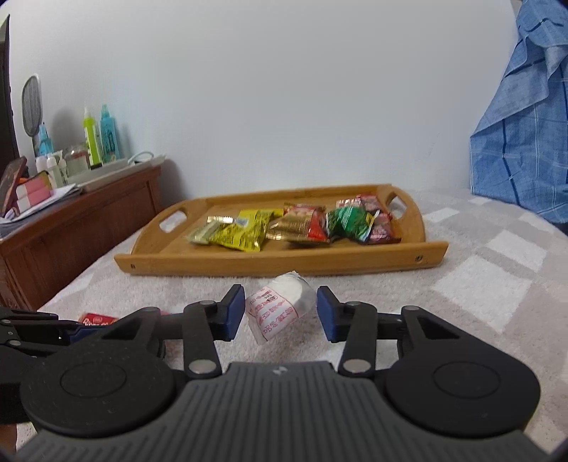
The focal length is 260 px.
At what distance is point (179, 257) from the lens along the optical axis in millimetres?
270

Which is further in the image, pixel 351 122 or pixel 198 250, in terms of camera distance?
pixel 351 122

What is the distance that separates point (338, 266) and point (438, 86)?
0.540 m

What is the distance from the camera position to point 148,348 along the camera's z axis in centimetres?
6.4

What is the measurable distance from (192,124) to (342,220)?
54.6 cm

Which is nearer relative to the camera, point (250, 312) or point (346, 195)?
point (250, 312)

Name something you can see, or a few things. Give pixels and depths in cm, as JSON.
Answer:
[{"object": "plain pale wall", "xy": [284, 89], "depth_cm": 56.8}, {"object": "grey-and-white checked blanket", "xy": [490, 270], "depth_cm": 20.9}, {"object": "dark wooden dresser", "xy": [82, 220], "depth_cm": 40.4}]

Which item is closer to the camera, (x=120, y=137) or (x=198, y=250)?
(x=198, y=250)

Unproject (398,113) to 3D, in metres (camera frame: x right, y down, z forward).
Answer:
(0.272, -0.262, 0.533)

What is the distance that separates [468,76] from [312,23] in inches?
15.59

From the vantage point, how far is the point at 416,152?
55.8 centimetres

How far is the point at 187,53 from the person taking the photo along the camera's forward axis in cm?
56.5

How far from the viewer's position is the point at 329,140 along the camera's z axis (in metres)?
0.596

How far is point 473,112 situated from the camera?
1.569 feet

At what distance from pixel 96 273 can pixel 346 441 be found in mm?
424

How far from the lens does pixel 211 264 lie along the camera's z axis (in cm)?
26.5

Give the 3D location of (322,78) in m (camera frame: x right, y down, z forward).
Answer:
(0.096, -0.341, 0.539)

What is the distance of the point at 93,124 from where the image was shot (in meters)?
0.561
